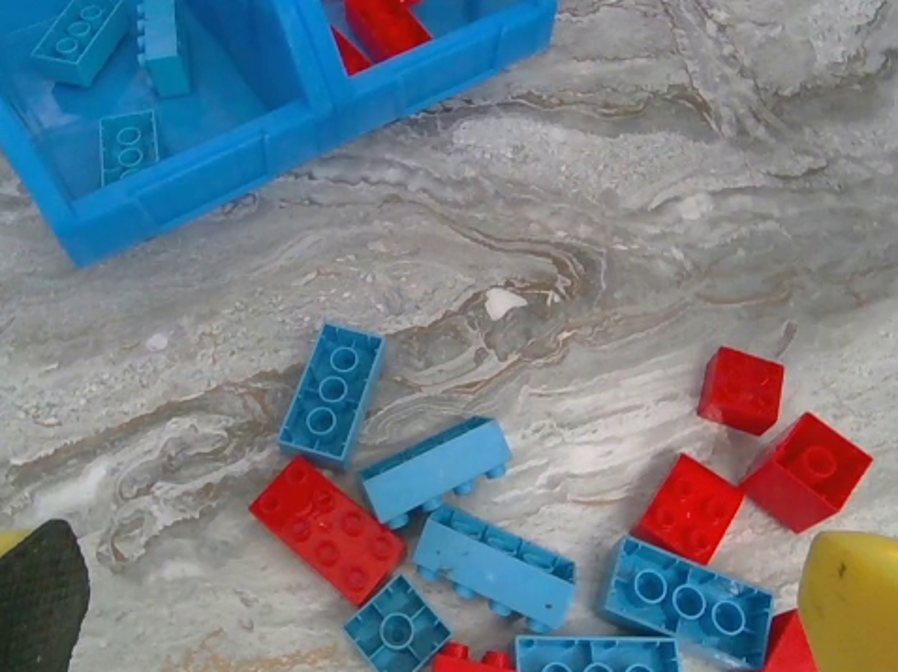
Imagine looking back at the camera from the far side of the scene. Would the red brick at (x=324, y=526) be on your left or right compared to the blue brick at (x=495, y=565)?
Answer:
Right.
In a swap of the blue brick at (x=495, y=565) and the red brick at (x=324, y=526), is the blue brick at (x=495, y=565)'s trip across the image toward the right or left?
Answer:
Left.
